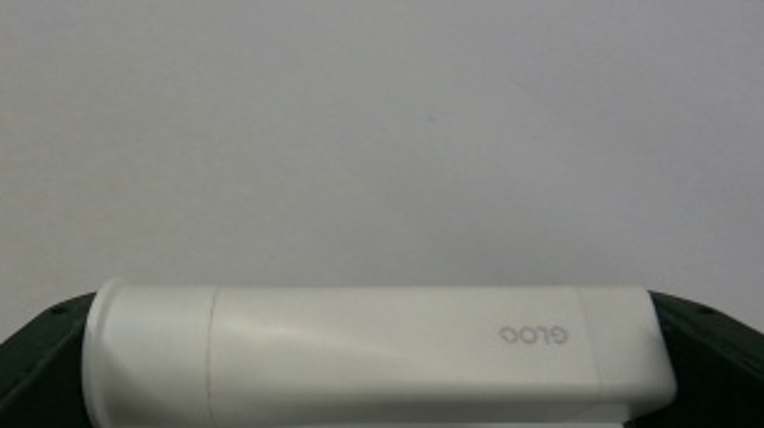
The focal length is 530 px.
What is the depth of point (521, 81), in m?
0.212
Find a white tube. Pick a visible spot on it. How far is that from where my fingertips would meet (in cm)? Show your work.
Where the fingertips would meet: at (362, 306), depth ≈ 11.2 cm
White tube: at (206, 356), depth ≈ 7.0 cm
Ahead = object depth - fingertip depth = 7.0 - 11.2 = -4.2 cm
Right of the fingertips ≈ -2.4 cm
Down from the fingertips ≈ 0.4 cm
Distance = sqrt(ahead^2 + right^2 + down^2) = sqrt((-4.2)^2 + (-2.4)^2 + 0.4^2) = 4.9 cm
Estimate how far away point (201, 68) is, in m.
0.200
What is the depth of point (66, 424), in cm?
6.8
